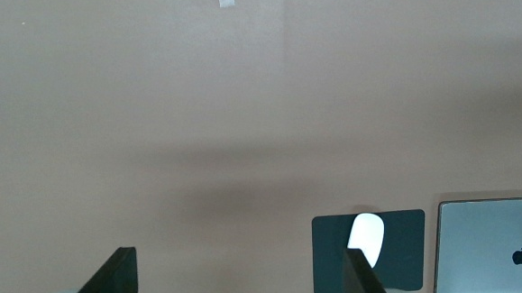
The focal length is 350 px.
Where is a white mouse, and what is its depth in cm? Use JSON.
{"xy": [366, 235], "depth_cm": 62.6}
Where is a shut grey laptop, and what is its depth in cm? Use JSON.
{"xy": [493, 251], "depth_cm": 64.7}
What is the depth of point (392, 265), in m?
0.649
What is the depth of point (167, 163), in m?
0.601
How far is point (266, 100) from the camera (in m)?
0.590
